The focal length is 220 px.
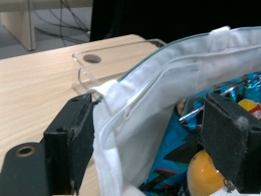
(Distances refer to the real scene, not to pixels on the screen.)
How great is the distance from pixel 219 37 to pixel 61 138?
0.827ft

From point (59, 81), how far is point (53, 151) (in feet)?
1.434

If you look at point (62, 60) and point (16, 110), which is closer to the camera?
point (16, 110)

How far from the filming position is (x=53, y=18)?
2.100 metres

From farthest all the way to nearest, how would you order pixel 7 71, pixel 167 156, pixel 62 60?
pixel 62 60 > pixel 7 71 > pixel 167 156

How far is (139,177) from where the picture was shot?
11.34 inches

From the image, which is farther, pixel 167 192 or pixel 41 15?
pixel 41 15

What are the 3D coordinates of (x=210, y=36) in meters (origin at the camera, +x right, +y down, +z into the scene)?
(0.097, -0.074, 0.262)

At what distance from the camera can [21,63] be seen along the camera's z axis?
0.505 meters

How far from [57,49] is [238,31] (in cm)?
46.2

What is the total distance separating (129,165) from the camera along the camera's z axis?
0.272m

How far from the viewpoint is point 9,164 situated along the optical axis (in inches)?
2.44

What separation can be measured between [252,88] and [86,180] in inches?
9.91

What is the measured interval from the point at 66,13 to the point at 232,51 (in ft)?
6.555

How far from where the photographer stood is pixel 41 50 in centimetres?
179.0

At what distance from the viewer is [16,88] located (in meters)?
0.435

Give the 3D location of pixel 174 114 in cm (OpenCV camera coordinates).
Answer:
(5.2, 2.0, 26.1)

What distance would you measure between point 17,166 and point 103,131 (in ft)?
0.399

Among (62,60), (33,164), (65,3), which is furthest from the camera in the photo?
(65,3)

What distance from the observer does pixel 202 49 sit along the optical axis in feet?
0.870

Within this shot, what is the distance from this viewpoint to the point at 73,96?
1.493 feet

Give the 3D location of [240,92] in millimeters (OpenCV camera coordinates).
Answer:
(125, -7, 246)

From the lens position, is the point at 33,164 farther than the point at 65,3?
No
